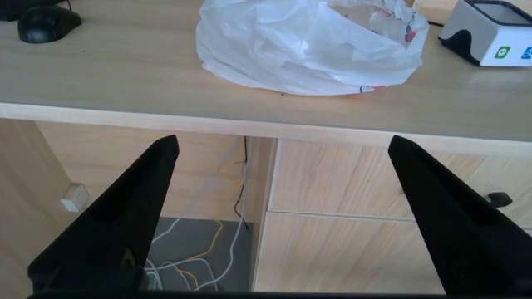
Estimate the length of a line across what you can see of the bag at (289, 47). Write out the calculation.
Physical span ≈ 26.3 cm
Endpoints: (197, 47), (422, 47)
Span in the image = 422 - 197 = 225 px
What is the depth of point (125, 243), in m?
0.078
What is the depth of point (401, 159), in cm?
11.8
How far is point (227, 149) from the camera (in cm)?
90.3
